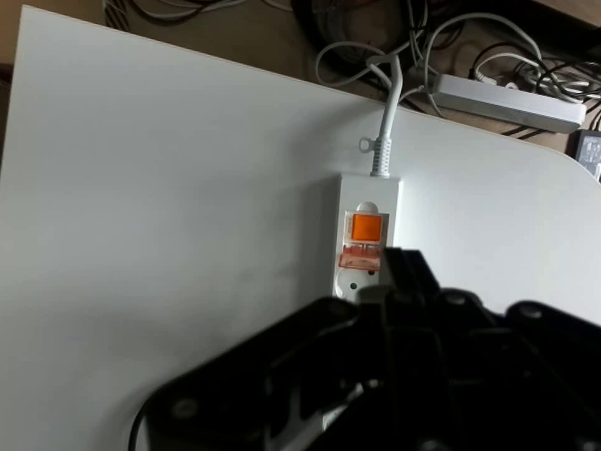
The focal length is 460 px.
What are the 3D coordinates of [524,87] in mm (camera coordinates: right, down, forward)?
(494, -305, 996)

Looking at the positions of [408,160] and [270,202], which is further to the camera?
[270,202]

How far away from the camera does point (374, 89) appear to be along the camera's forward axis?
3.576 ft

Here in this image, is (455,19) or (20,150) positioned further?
(455,19)

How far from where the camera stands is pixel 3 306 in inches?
18.56

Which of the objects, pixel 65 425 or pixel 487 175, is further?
pixel 65 425

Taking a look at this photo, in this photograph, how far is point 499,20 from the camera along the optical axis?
38.89 inches

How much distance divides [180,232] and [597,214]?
349 mm

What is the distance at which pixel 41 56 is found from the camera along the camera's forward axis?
0.42 meters

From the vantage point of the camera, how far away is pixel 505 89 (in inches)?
37.23

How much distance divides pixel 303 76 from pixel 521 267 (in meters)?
0.88

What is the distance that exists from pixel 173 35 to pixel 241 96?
0.92 m

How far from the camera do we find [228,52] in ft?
3.82

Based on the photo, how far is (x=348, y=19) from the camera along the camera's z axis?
1.09 metres

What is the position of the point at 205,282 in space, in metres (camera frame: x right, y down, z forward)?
(-0.087, 0.053, 0.427)

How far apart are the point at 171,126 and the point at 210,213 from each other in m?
0.08

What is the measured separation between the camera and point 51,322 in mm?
465

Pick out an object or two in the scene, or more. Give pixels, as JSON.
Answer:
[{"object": "clear reddish cover", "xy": [360, 259]}]
